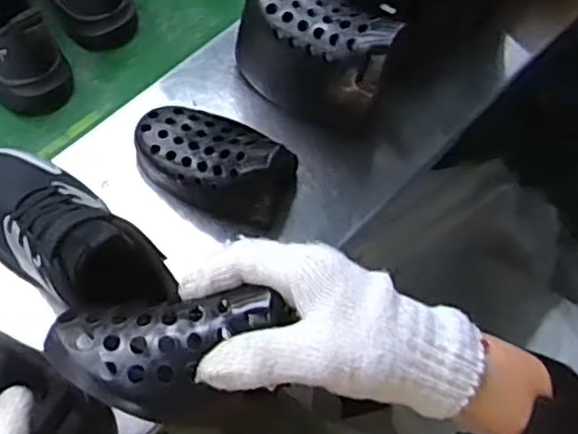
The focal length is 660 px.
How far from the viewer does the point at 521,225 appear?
114.8cm

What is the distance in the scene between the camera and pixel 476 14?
2.201 ft

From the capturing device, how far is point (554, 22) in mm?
776

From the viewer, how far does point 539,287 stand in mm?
1113

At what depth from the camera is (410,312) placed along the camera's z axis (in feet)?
1.175

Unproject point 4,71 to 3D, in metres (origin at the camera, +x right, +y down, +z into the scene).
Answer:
(-0.270, -0.138, 0.586)

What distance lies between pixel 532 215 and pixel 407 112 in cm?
60.5

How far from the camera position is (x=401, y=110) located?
2.064 feet

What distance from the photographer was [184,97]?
63.9 centimetres

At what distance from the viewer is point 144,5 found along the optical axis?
708mm

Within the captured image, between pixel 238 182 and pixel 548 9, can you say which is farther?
pixel 548 9

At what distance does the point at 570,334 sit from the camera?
1085 mm

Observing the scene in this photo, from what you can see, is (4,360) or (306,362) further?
(4,360)

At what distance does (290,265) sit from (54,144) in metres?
0.354

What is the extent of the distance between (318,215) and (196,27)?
0.263 metres

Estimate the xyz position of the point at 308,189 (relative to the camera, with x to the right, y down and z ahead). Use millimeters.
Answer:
(15, -26, 606)

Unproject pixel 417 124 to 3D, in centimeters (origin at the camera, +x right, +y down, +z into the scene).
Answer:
(11.7, -8.9, 64.9)

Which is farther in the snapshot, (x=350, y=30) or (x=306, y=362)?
(x=350, y=30)

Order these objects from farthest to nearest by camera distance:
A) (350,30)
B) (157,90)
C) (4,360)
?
1. (157,90)
2. (350,30)
3. (4,360)

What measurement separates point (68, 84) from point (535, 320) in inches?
31.36

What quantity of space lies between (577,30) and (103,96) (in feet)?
2.925

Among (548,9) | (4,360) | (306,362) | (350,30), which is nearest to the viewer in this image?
(306,362)

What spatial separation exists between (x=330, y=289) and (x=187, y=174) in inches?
8.89
